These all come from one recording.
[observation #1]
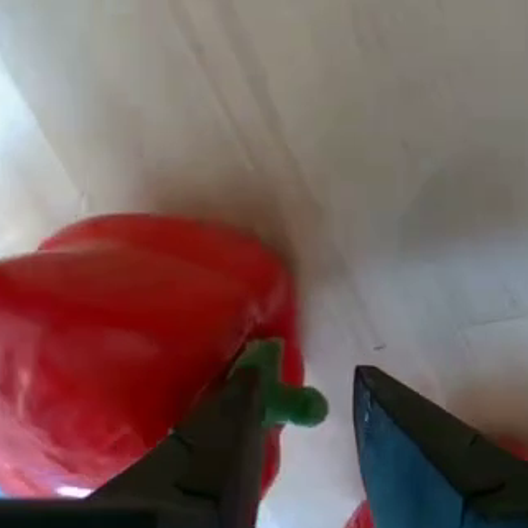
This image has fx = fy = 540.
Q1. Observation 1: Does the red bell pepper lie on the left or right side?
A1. left

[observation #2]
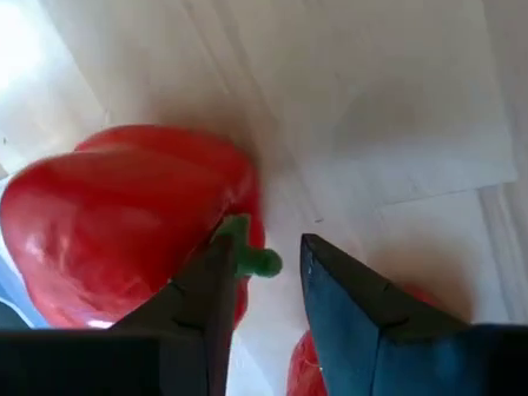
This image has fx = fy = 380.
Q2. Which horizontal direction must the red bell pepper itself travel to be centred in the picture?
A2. right

